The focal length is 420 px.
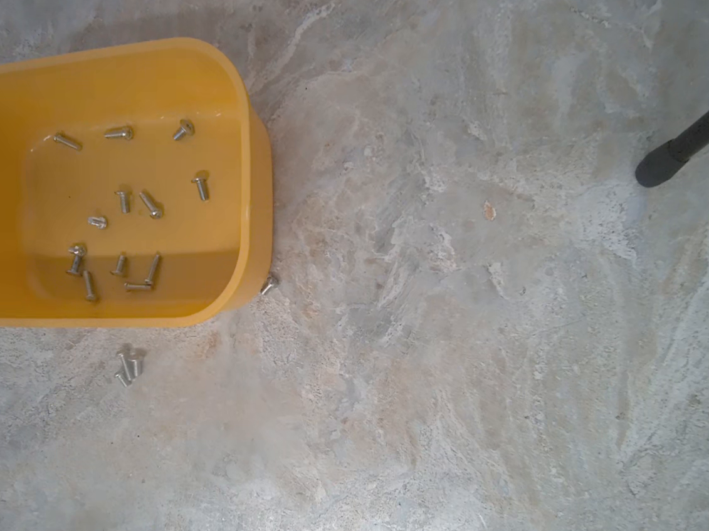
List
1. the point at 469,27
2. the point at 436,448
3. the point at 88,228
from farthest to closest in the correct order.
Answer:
the point at 88,228, the point at 469,27, the point at 436,448

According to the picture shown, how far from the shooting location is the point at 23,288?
0.36 meters

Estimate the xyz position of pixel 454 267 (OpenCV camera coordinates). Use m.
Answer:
(0.069, 0.003, 0.291)

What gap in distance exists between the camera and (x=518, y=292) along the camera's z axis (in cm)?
28.1

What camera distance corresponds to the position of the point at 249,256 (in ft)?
0.85

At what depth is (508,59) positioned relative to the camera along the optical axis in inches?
11.65

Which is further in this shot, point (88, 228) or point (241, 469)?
point (88, 228)

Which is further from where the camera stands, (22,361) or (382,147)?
(22,361)

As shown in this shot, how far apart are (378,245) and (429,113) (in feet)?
0.30

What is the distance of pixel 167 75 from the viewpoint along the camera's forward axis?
12.00 inches

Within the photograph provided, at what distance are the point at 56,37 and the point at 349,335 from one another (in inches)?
13.58

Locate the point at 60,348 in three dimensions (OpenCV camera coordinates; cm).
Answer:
(-25.2, 6.8, 35.9)

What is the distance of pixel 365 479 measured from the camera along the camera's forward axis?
0.29 metres

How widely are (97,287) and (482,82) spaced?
1.082 feet

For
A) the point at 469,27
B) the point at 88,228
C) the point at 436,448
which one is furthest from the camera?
the point at 88,228

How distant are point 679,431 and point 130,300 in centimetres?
40.2

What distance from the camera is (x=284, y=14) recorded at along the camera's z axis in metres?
0.34

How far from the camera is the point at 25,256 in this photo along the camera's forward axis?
1.200 feet

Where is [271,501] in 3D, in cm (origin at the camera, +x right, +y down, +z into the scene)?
(-6.3, 16.9, 30.5)

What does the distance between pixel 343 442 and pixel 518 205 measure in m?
0.20

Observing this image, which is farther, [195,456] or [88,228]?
[88,228]

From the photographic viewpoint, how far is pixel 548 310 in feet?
0.90

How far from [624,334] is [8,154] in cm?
48.2
